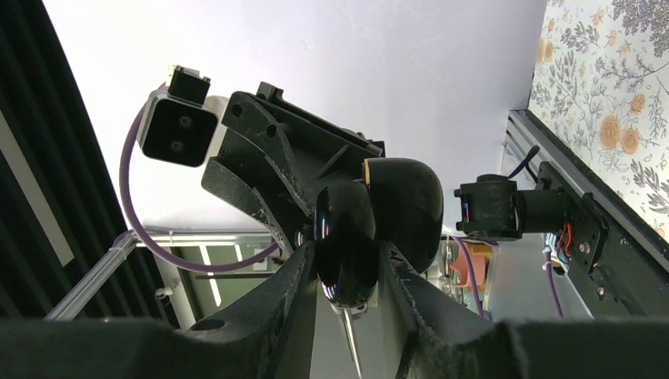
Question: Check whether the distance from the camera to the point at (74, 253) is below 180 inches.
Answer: Yes

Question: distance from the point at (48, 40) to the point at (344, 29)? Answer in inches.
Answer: That's roughly 80.7 inches.

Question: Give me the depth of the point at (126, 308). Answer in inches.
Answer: It's 107.2 inches away.

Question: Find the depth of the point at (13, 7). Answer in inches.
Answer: The depth is 75.0 inches.

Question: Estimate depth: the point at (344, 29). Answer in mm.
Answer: 749 millimeters or so.

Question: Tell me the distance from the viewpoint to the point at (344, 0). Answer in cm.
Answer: Estimated at 72.4 centimeters.

